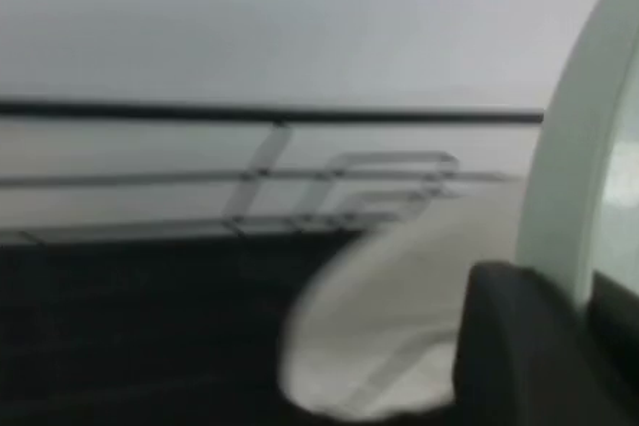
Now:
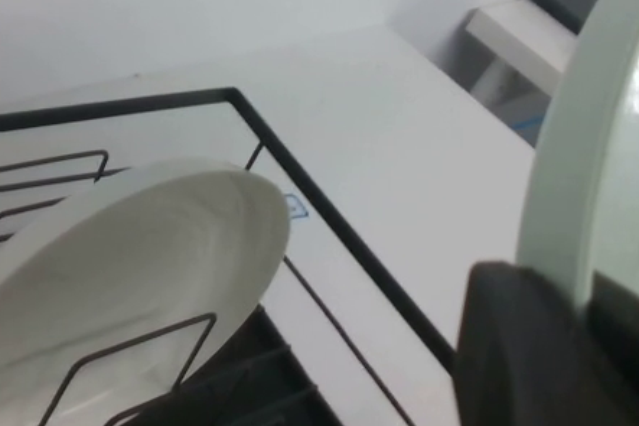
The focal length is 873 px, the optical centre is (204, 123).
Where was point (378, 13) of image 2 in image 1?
out of view
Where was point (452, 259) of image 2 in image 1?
out of view
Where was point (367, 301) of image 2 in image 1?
hidden
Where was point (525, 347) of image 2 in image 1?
on the gripper
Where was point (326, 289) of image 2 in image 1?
hidden
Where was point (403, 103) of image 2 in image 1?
out of view
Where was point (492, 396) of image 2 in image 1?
on the gripper
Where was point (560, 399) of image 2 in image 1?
on the gripper
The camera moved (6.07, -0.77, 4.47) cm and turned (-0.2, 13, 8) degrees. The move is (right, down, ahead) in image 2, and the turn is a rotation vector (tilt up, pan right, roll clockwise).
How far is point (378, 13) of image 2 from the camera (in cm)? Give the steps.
In image 1: out of view, so can't triangulate
Depth by eye ≈ 89.0 cm
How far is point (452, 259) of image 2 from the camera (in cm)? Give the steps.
In image 1: out of view, so can't triangulate
Depth by eye ≈ 76.0 cm
